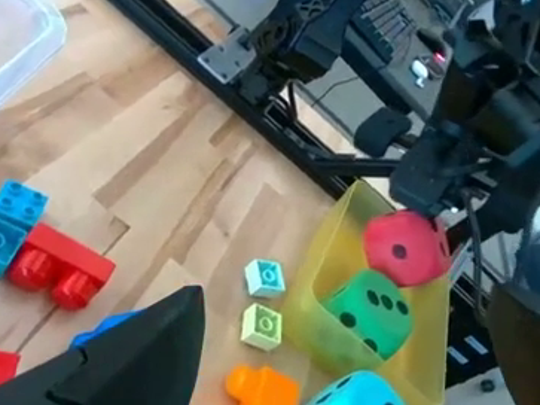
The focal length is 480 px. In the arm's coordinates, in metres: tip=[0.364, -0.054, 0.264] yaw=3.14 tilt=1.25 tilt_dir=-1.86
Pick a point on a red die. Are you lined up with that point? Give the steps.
Red die: pixel (406, 237)
Spot straight below the gripper: below the picture
Gap right in the picture ≈ 0.263 m
Gap up in the picture ≈ 0.297 m
Picture right, in the arm's axes = (cos(yaw), sin(yaw)) = (cos(3.14), sin(3.14)) = (-1.000, 0.002)
Picture up, in the arm's axes = (-sin(yaw), cos(yaw)) = (-0.002, -1.000)
Move = gap right * picture right + gap up * picture up = 0.263 * (-1.000, 0.002) + 0.297 * (-0.002, -1.000) = (-0.264, -0.296) m
Target = tip + move = (0.364, -0.054) + (-0.264, -0.296) = (0.100, -0.350) m
Distance to move = sqrt((-0.264)^2 + (-0.296)^2) = 0.397 m
Lined up (within 0.02 m)? 0.397 >= 0.02, so no
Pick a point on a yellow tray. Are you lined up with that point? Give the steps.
Yellow tray: pixel (317, 331)
Spot straight below the gripper: below the picture
Gap right in the picture ≈ 0.199 m
Gap up in the picture ≈ 0.192 m
Picture right, in the arm's axes = (cos(yaw), sin(yaw)) = (cos(3.14), sin(3.14)) = (-1.000, 0.002)
Picture up, in the arm's axes = (-sin(yaw), cos(yaw)) = (-0.002, -1.000)
Move = gap right * picture right + gap up * picture up = 0.199 * (-1.000, 0.002) + 0.192 * (-0.002, -1.000) = (-0.199, -0.192) m
Target = tip + move = (0.364, -0.054) + (-0.199, -0.192) = (0.165, -0.246) m
Distance to move = sqrt((-0.199)^2 + (-0.192)^2) = 0.277 m
Lined up (within 0.02 m)? 0.277 >= 0.02, so no
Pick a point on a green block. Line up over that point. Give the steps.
Green block: pixel (369, 305)
Spot straight below the gripper: below the picture
Gap right in the picture ≈ 0.235 m
Gap up in the picture ≈ 0.217 m
Picture right, in the arm's axes = (cos(yaw), sin(yaw)) = (cos(3.14), sin(3.14)) = (-1.000, 0.002)
Picture up, in the arm's axes = (-sin(yaw), cos(yaw)) = (-0.002, -1.000)
Move = gap right * picture right + gap up * picture up = 0.235 * (-1.000, 0.002) + 0.217 * (-0.002, -1.000) = (-0.235, -0.217) m
Target = tip + move = (0.364, -0.054) + (-0.235, -0.217) = (0.129, -0.271) m
Distance to move = sqrt((-0.235)^2 + (-0.217)^2) = 0.320 m
Already lined up (within 0.02 m)? 0.320 >= 0.02, so no
